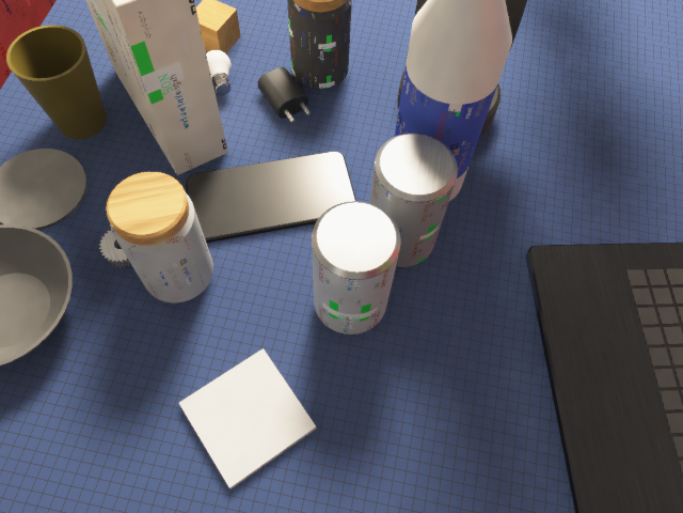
**What distance separates the spot at pixel (237, 74) from the camera, in inches? Return JSON.**
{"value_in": 26.9}

**What distance separates the plug at (283, 93) from the camera, in inches? Return JSON.**
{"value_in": 25.2}

**What distance separates the jar at (160, 235) from the camera, in inches? Return JSON.**
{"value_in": 17.9}

**What distance separates the cup at (65, 90) from the camera, in inches? Return JSON.**
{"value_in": 22.4}

**What distance separates the can at (414, 190) from the camera, in inches? Return JSON.**
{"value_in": 18.7}

**What distance separates the spot at pixel (105, 488) from the camera, in inches? Return JSON.**
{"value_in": 19.1}

**Depth of the spot at pixel (429, 189) from the viewer, in inches? Return JSON.**
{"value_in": 18.7}

**What's the distance to the spot at pixel (504, 299) from the camera position, in inches? Return JSON.**
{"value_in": 22.3}

